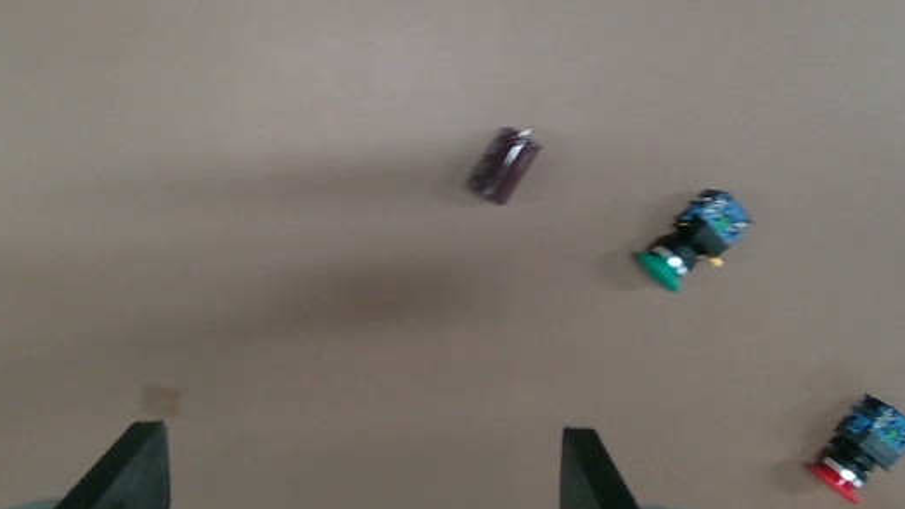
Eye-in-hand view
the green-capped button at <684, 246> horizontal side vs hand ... right
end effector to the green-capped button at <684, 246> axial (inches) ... 13
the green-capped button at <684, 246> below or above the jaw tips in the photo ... above
